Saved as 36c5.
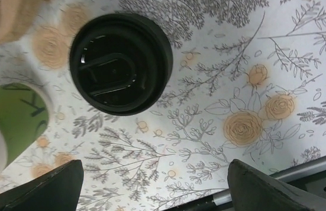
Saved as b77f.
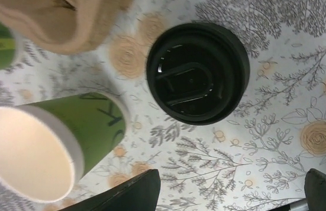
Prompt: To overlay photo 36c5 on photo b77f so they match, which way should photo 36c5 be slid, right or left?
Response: right

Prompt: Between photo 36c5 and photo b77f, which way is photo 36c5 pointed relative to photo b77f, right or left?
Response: right

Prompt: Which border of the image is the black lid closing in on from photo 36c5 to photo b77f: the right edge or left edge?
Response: right edge

